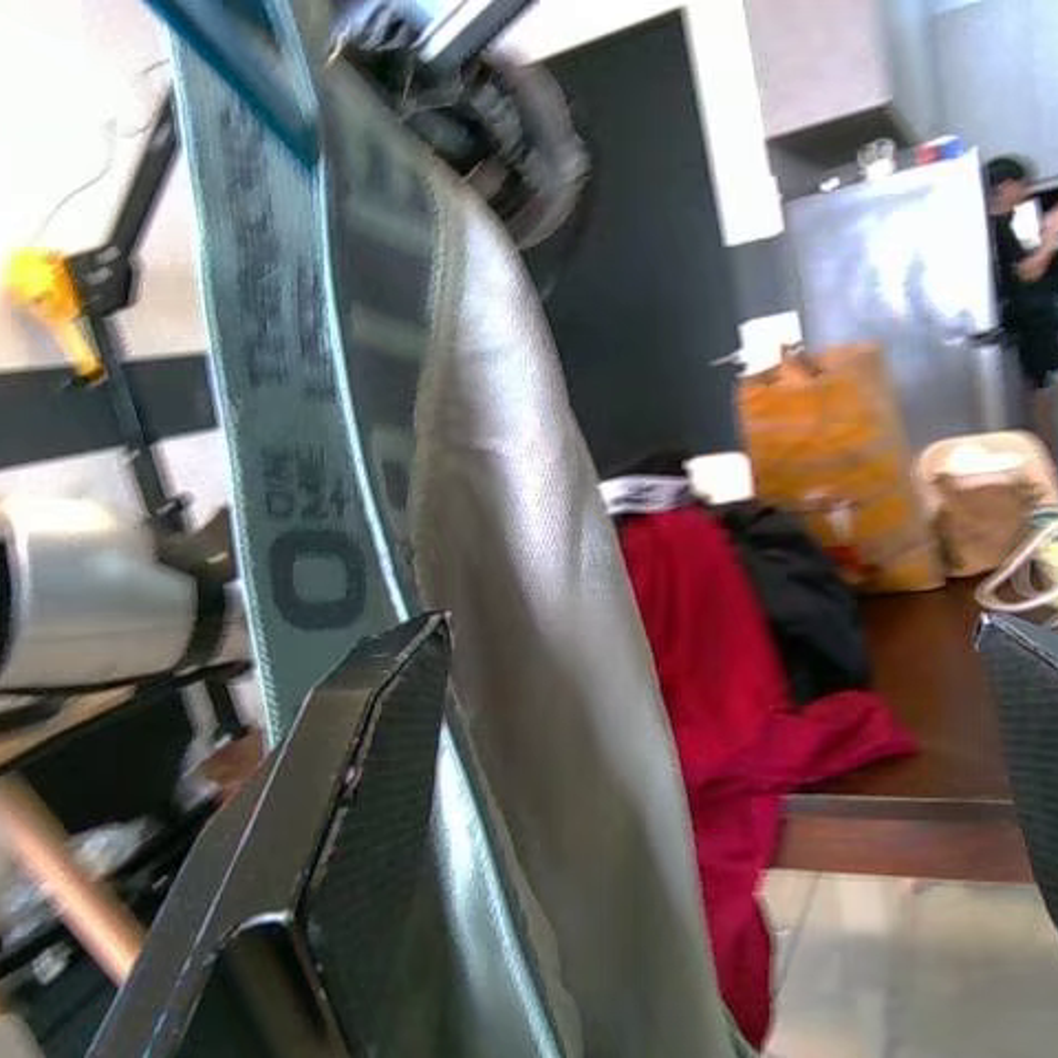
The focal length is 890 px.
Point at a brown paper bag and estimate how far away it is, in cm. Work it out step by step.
Location: (818, 417)
Endpoints: (800, 350), (866, 590)
Size in pixels = sqrt((866 - 800)^2 + (590 - 350)^2) = 249 px
Real size: about 26.4 cm
Depth = focal length * real size / size in pixels = 890 * 26.4 / 249 = 94.4 cm
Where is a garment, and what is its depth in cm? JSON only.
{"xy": [746, 750], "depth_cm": 62.7}
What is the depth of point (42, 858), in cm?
97.4
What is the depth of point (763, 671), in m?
0.674
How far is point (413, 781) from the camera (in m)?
0.089
